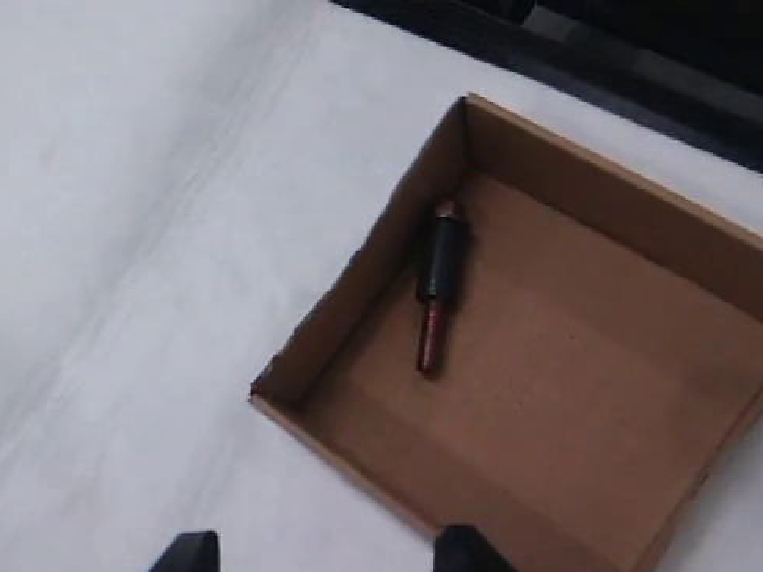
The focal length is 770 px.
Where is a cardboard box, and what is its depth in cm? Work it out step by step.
Position in the image: (630, 329)
Opposite edges: (372, 229), (713, 464)
Span in pixels = sqrt((713 - 372)**2 + (464 - 229)**2) = 414 px
True span ~ 16.4 cm
Depth = focal length * true span / span in pixels = 770 * 16.4 / 414 = 30.5 cm
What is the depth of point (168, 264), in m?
0.380
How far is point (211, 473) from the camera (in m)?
0.353
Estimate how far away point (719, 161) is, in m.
0.333
